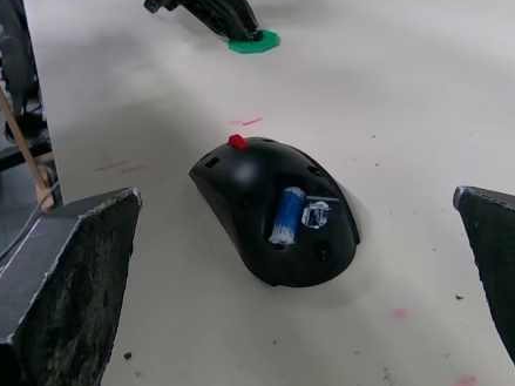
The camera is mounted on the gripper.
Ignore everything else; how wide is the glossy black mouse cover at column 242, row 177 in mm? 58 millimeters
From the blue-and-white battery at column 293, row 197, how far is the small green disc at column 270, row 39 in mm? 243 millimeters
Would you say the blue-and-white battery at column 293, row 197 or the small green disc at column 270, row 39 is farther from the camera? The small green disc
